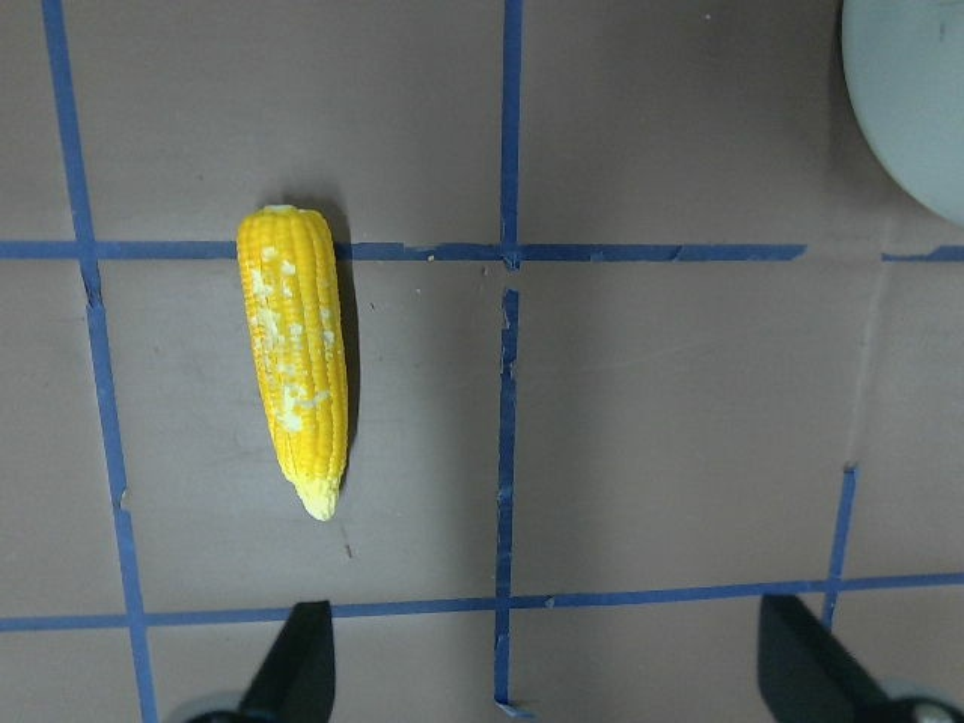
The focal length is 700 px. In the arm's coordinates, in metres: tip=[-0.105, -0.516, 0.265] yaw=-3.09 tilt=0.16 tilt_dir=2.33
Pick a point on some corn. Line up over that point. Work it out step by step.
Corn: at (294, 354)
Where the gripper would land: (460, 354)
Gap right in the picture ≈ -0.091 m
Gap up in the picture ≈ 0.015 m
Picture right, in the arm's axes = (cos(yaw), sin(yaw)) = (cos(-3.09), sin(-3.09)) = (-0.999, -0.052)
Picture up, in the arm's axes = (-sin(yaw), cos(yaw)) = (0.052, -0.999)
Move = gap right × picture right + gap up × picture up = -0.091 × (-0.999, -0.052) + 0.015 × (0.052, -0.999) = (0.092, -0.010) m
New position = tip + move = (-0.105, -0.516) + (0.092, -0.010) = (-0.013, -0.526) m
Length of the move = √(0.092² + (-0.010)²) = 0.093 m
Lined up before the move (within 0.02 m)? 0.093 ≥ 0.02, so no
